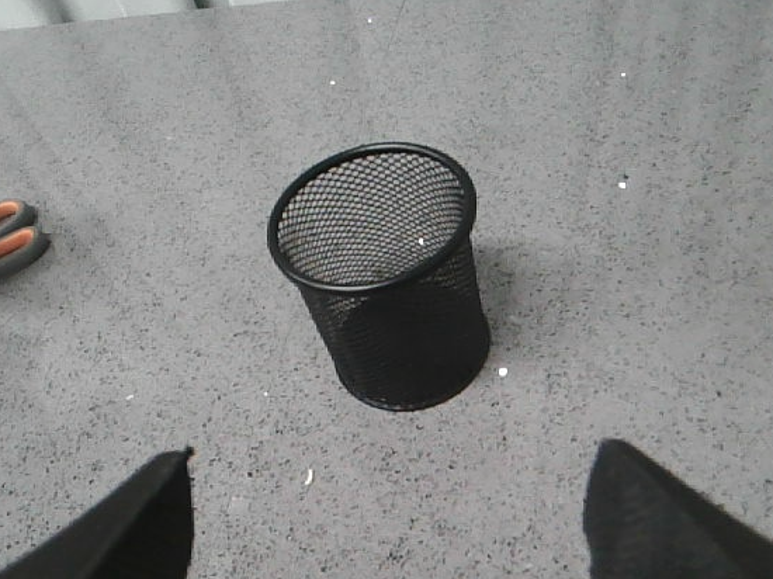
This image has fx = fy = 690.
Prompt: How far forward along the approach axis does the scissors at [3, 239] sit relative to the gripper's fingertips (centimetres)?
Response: About 36.1 centimetres

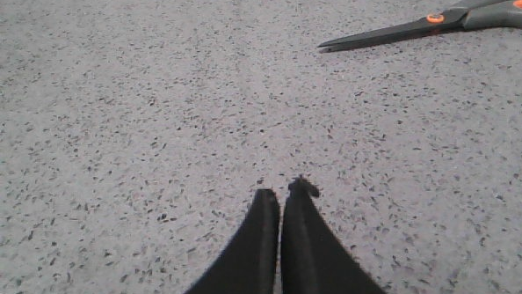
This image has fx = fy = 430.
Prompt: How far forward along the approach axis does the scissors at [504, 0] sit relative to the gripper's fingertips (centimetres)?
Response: About 20.9 centimetres

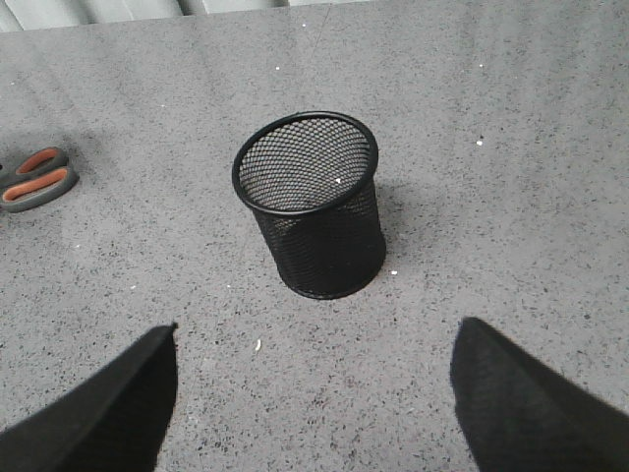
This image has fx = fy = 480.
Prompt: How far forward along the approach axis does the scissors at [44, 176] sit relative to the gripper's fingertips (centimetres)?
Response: About 35.9 centimetres

